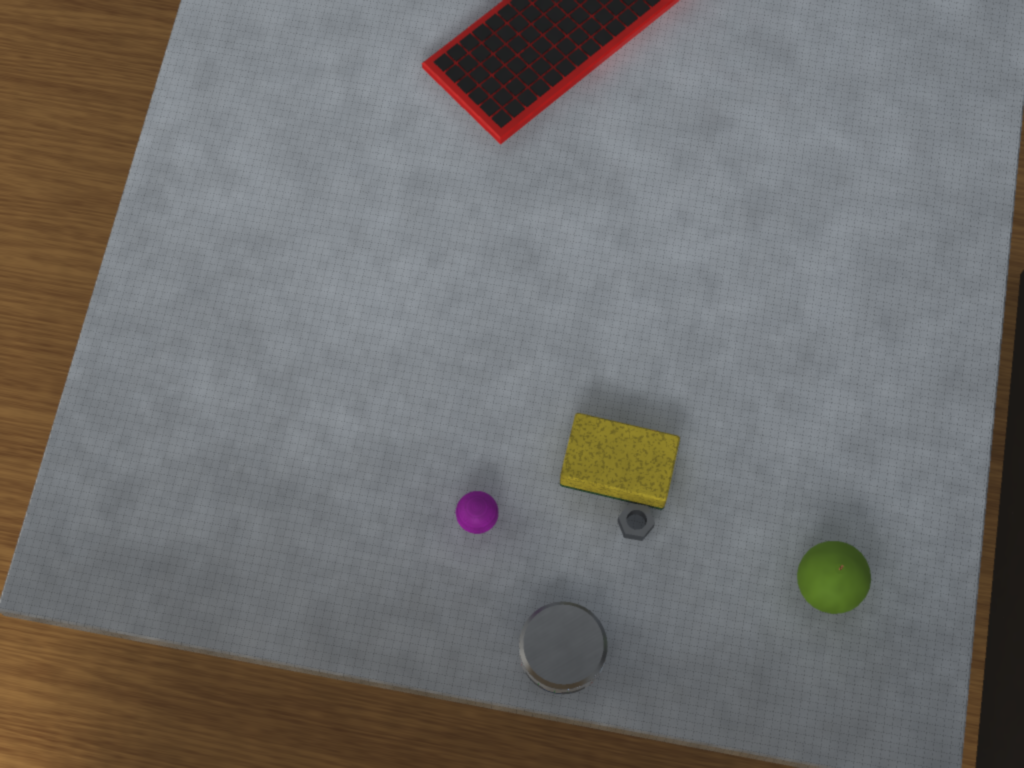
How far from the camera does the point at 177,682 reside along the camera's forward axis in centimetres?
252.0

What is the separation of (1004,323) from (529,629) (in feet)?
4.634

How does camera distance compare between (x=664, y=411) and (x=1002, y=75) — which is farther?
(x=1002, y=75)

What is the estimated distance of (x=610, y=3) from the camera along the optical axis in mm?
1867

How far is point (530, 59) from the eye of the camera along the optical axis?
184.2cm

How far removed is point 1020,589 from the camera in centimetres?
240.0

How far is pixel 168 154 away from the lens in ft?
5.970

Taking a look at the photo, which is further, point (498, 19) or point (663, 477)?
point (498, 19)

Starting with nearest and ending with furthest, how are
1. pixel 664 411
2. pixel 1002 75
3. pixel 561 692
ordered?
pixel 561 692 < pixel 664 411 < pixel 1002 75

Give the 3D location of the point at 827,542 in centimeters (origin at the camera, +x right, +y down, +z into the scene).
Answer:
(30.6, 15.4, 161.8)

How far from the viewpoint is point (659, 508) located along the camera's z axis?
1675 millimetres

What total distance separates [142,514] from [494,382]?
38.1 cm

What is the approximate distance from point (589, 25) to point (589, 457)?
51.1cm

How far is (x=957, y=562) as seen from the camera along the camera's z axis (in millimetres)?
1661

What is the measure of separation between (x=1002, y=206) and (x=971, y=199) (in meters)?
0.034

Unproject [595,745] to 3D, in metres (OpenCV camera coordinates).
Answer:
(0.124, 0.539, 2.488)

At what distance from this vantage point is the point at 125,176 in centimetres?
281.8
